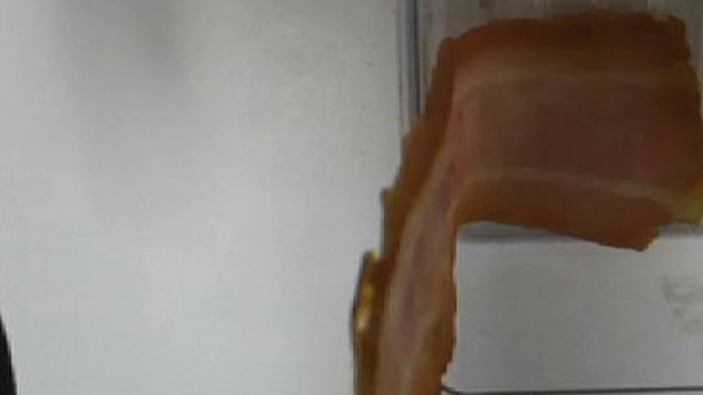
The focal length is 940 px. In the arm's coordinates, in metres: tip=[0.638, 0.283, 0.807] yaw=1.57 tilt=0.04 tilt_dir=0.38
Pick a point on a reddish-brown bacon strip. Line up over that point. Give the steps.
Reddish-brown bacon strip: at (558, 124)
Going straight down, the gripper lands at: (391, 367)
Gap right in the image ~ 0.034 m
Gap up in the image ~ 0.004 m
Image right, in the arm's axes = (cos(yaw), sin(yaw)) = (cos(1.57), sin(1.57)) = (0.001, 1.000)
Image up, in the arm's axes = (-sin(yaw), cos(yaw)) = (-1.000, 0.001)
Move = gap right * image right + gap up * image up = 0.034 * (0.001, 1.000) + 0.004 * (-1.000, 0.001) = (-0.004, 0.034) m
Goal = tip + move = (0.638, 0.283) + (-0.004, 0.034) = (0.634, 0.317) m
Length of the move = sqrt((-0.004)**2 + 0.034**2) = 0.034 m
Lined up before moving (within 0.02 m)? 0.034 >= 0.02, so no
